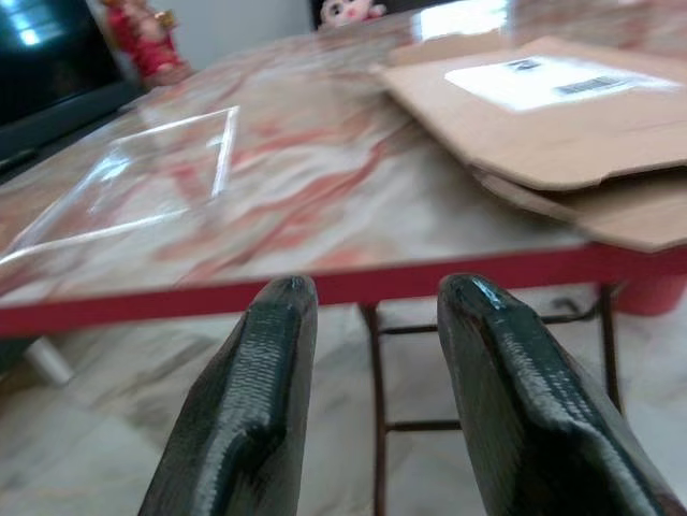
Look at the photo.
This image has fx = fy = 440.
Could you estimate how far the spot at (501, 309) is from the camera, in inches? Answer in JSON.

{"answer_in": 2.9}

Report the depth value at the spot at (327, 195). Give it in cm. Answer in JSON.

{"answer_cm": 23.4}

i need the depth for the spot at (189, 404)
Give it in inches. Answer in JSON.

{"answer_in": 2.3}

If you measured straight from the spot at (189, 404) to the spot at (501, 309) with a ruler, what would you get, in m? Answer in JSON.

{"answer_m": 0.052}

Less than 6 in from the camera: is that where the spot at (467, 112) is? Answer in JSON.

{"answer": false}

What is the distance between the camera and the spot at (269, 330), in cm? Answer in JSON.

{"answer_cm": 6.7}

